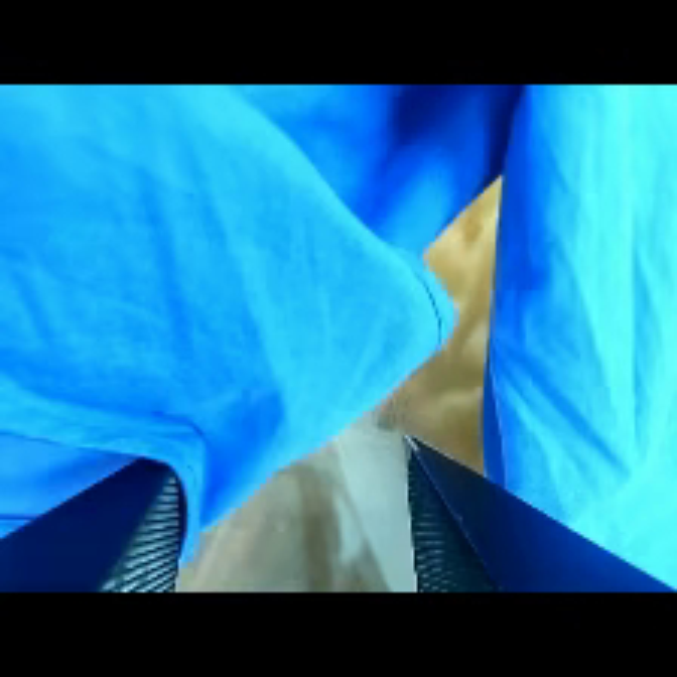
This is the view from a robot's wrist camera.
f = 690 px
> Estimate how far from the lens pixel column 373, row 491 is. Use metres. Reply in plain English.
The depth of pixel column 373, row 491 is 0.20 metres.
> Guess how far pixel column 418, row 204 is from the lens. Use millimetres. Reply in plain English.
From where the picture was taken, pixel column 418, row 204 is about 169 millimetres away.
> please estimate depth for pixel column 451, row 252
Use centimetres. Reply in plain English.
The depth of pixel column 451, row 252 is 18 centimetres.
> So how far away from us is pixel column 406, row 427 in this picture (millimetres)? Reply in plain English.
The camera is separated from pixel column 406, row 427 by 196 millimetres.
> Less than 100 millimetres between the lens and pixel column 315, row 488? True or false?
false
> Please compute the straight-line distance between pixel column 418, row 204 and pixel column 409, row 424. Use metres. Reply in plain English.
Going straight from pixel column 418, row 204 to pixel column 409, row 424 covers 0.06 metres.
